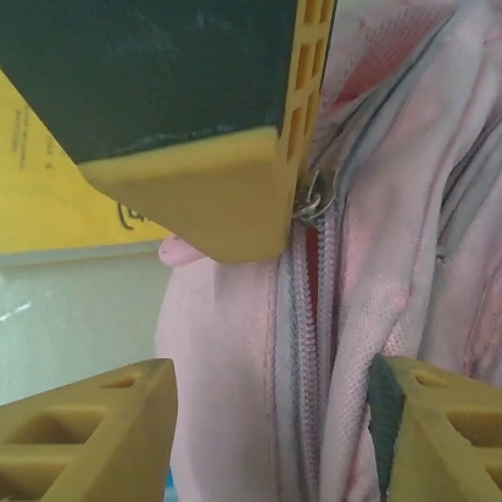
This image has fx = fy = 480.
Left or right: which way must the jaws travel to line up with the book at pixel (39, 215)?
Answer: left
What's the forward offset of the book at pixel (39, 215) from the fingertips along the tool axis?
Answer: 13.4 centimetres
